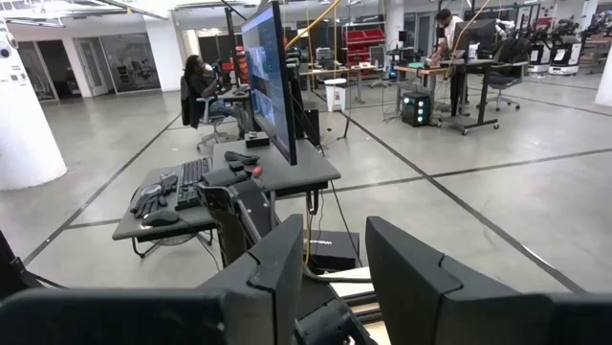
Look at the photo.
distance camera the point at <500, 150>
Somewhere near 378.1 centimeters.
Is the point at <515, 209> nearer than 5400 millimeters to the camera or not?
yes
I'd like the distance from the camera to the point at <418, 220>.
It's 259.9 centimeters away.
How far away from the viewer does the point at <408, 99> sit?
That's 501.7 centimeters.
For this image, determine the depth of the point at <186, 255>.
231.9 centimeters.
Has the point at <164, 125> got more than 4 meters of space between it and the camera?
yes
